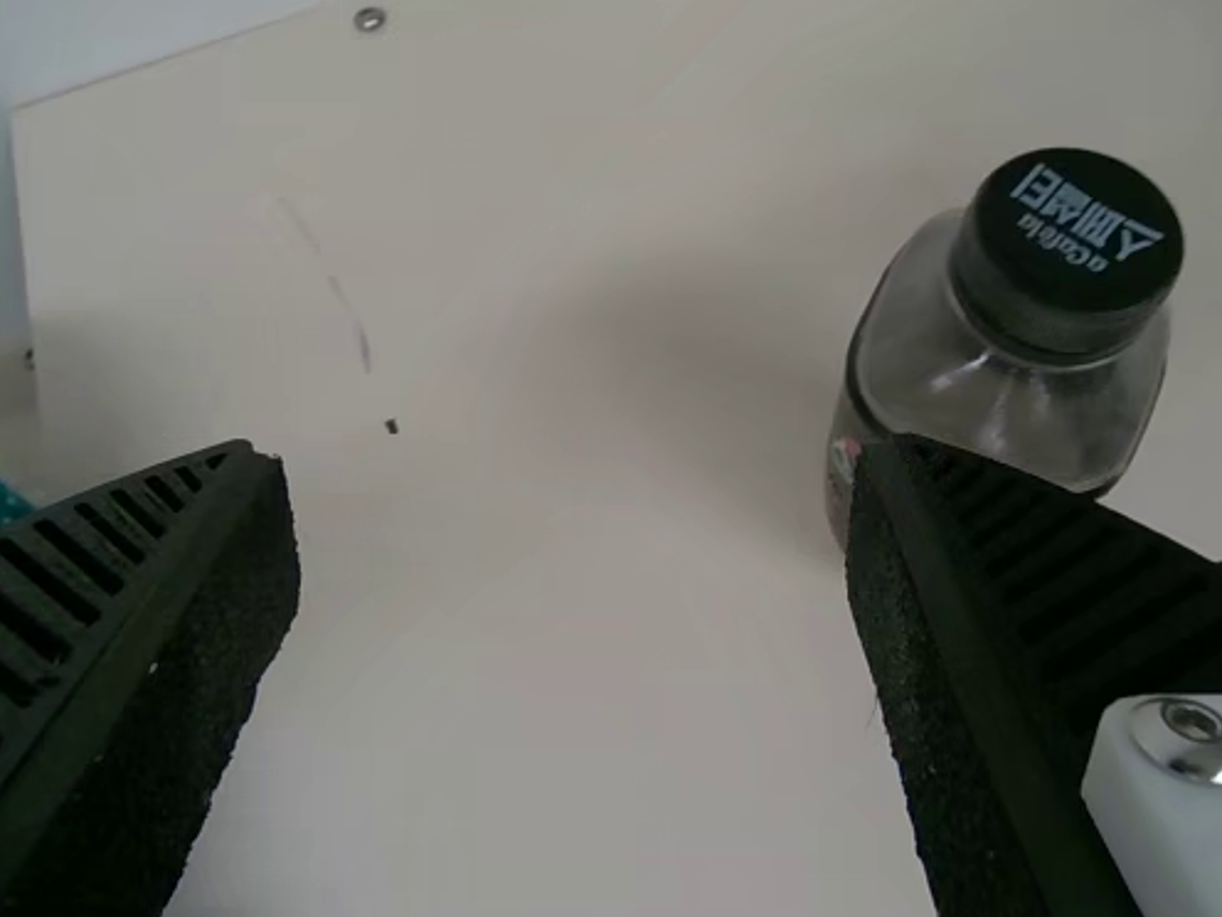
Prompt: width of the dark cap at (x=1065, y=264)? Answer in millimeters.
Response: 38

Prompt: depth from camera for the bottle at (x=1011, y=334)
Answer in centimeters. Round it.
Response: 18

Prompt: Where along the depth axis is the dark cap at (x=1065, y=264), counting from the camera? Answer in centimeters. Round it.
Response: 17

